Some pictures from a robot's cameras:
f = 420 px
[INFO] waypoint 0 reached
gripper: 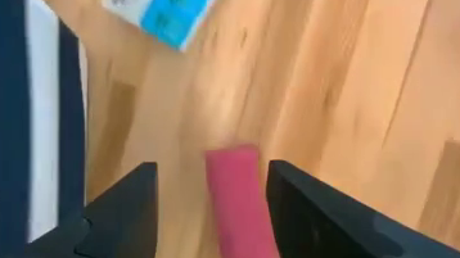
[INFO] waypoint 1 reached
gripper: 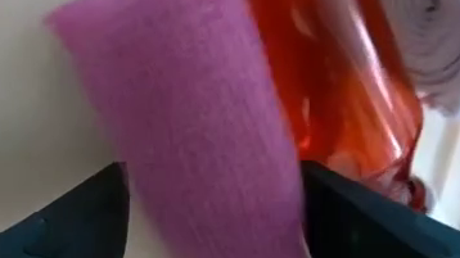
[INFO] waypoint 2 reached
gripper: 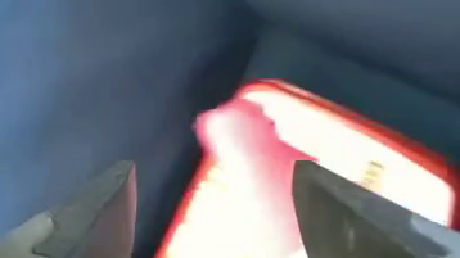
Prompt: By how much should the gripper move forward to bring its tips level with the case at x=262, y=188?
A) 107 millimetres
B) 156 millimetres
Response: B

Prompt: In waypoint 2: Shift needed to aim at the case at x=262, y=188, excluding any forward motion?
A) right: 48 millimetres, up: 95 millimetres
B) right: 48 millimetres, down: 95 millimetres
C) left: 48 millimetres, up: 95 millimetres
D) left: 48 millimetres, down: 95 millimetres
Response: B

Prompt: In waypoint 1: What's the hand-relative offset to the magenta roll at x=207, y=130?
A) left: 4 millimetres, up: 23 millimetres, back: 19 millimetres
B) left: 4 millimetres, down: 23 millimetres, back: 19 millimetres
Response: A

